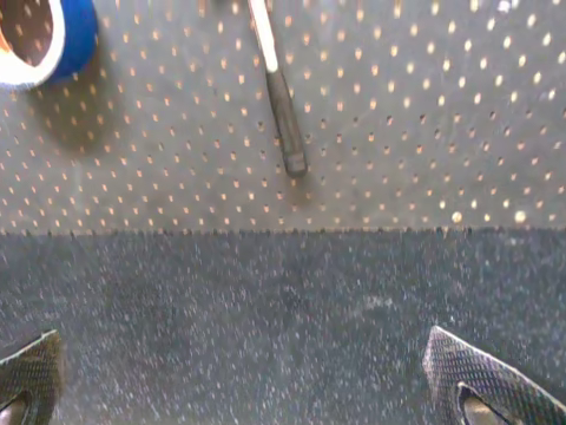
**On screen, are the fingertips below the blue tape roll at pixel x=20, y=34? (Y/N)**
Y

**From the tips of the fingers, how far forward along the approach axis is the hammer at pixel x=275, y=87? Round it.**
around 24 centimetres

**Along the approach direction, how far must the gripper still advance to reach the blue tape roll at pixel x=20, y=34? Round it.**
around 27 centimetres

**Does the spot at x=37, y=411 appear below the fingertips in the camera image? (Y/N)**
Y

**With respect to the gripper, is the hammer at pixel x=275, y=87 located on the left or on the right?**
right

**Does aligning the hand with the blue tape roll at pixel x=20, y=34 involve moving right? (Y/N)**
N

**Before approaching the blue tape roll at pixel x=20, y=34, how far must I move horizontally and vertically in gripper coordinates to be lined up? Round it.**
left: 19 centimetres; up: 6 centimetres

